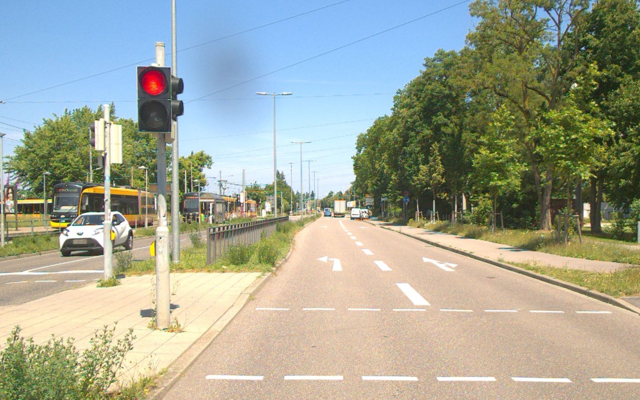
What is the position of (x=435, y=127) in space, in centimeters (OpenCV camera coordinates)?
(1087, -655, 6009)

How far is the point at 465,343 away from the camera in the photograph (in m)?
7.21

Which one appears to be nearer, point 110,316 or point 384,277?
point 110,316

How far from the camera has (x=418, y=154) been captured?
70499 millimetres

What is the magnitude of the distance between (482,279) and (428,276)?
124cm

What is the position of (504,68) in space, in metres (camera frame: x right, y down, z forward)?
(9.24, -6.28, 31.84)

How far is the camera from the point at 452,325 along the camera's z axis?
8.44 meters

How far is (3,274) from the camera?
17.2m

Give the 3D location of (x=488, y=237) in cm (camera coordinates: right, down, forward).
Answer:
(787, 165, 2961)

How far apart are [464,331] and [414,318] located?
1.10m

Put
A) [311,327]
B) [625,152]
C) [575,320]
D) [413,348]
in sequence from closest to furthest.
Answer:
[413,348]
[311,327]
[575,320]
[625,152]

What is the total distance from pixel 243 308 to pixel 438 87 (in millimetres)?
51215

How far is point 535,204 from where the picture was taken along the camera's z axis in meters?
42.9

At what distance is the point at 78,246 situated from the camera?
23188 millimetres

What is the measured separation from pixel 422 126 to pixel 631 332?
2069 inches

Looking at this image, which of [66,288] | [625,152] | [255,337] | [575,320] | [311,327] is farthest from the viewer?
[625,152]

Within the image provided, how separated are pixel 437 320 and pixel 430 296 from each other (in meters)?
2.46

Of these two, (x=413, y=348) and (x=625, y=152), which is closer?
(x=413, y=348)

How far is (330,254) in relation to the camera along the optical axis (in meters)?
21.8

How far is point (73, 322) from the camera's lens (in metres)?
8.20

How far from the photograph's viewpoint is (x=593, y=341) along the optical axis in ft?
24.4

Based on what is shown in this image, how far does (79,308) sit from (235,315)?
225 cm
